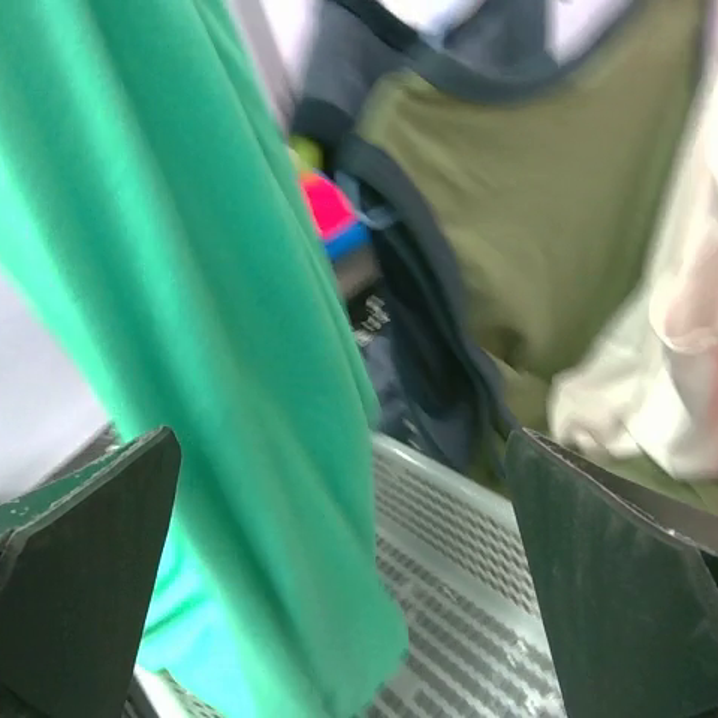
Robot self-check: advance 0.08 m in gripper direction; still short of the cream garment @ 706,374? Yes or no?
yes
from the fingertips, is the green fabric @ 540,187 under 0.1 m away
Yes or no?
no
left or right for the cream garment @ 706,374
From what I can see, right.
